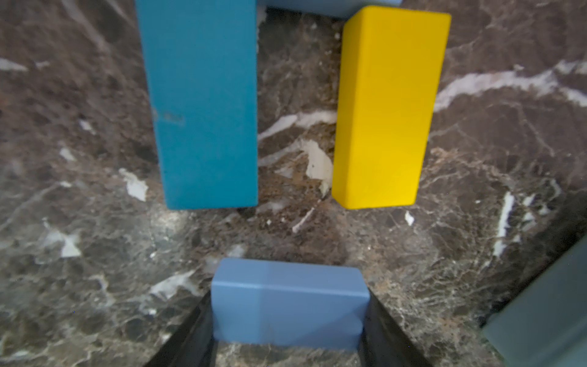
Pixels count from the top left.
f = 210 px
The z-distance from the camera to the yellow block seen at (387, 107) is 7.0cm.
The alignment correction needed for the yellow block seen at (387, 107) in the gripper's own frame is 3.4cm right and 7.8cm up.
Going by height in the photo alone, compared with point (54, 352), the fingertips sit higher.
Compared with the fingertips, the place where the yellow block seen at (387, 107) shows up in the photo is higher.
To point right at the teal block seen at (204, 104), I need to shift 2.4cm left and 8.0cm up.
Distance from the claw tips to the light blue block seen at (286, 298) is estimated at 1.9cm.
